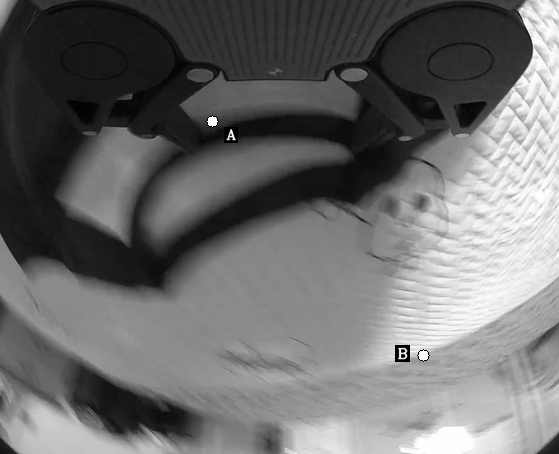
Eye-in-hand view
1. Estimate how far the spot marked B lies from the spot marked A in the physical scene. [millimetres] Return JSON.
{"estimate_mm": 436}
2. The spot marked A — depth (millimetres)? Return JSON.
{"estimate_mm": 116}
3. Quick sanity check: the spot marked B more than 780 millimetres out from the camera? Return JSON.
{"estimate": false}
